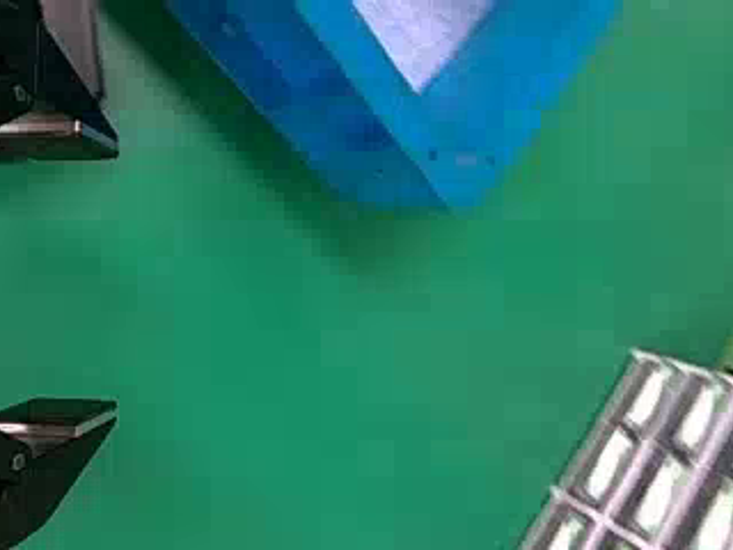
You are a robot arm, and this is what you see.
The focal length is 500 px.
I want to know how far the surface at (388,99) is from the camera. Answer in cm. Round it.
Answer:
20 centimeters
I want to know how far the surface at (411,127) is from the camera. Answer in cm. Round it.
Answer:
21 centimeters
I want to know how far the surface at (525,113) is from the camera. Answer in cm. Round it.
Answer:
24 centimeters
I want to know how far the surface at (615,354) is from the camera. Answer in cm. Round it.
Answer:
49 centimeters
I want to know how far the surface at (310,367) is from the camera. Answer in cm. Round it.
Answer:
32 centimeters
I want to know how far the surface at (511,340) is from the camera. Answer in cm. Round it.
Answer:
41 centimeters
